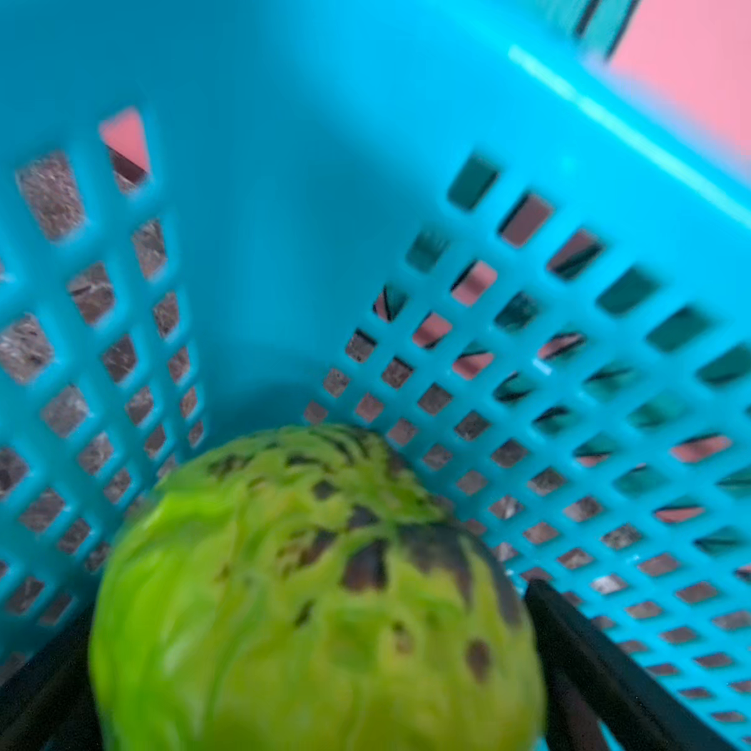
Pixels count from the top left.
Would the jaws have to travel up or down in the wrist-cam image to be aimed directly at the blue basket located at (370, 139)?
Up

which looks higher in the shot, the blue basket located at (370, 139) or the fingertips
The blue basket located at (370, 139)

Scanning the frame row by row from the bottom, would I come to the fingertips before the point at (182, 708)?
No

